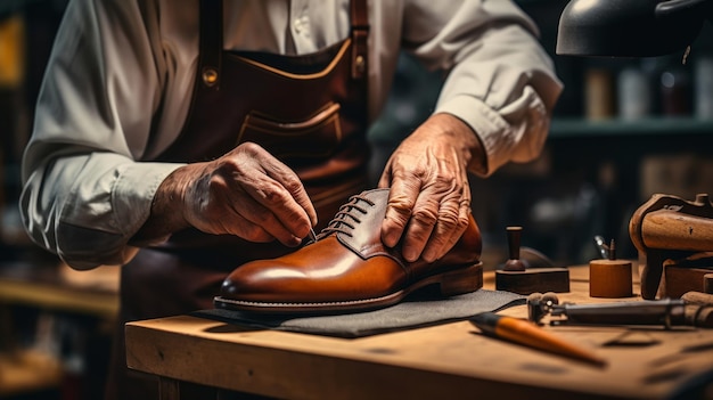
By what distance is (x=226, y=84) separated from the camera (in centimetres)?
154

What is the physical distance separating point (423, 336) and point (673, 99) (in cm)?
247

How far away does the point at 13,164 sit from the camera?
488 centimetres

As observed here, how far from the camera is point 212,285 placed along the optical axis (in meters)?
1.47

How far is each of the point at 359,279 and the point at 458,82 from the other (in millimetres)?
651

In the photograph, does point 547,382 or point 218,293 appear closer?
point 547,382

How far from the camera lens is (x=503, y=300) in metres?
1.21

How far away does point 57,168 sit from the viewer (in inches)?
58.0

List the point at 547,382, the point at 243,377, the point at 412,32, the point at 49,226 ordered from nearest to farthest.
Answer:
1. the point at 547,382
2. the point at 243,377
3. the point at 49,226
4. the point at 412,32

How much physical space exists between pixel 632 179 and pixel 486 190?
644 millimetres

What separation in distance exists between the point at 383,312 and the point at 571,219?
8.38ft

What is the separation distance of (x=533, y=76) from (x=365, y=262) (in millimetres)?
710

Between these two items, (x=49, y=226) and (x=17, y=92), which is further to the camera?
(x=17, y=92)

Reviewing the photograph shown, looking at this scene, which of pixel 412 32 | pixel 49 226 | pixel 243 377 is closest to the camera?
pixel 243 377

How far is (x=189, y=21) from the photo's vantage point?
1514 mm

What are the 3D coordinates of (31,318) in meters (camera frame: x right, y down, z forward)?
(-1.66, 0.60, 4.71)

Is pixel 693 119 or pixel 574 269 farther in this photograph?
pixel 693 119

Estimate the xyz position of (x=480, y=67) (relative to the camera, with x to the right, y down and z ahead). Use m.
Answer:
(0.23, -0.24, 1.69)

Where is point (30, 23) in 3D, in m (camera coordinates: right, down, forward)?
(-1.60, -0.86, 4.52)

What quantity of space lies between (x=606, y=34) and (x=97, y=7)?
0.81 metres

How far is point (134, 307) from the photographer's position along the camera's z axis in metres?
1.60

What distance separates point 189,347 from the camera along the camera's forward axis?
3.47 ft

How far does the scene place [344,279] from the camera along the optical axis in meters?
1.12
